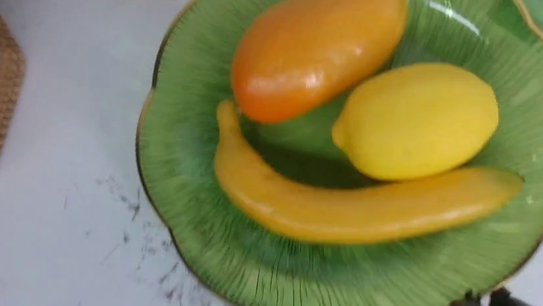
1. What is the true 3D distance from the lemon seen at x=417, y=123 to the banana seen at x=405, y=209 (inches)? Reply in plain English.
Looks like 1.9 inches.
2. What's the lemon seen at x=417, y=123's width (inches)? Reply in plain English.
About 2.3 inches.
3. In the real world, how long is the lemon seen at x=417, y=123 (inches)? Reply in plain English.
Roughly 3.4 inches.
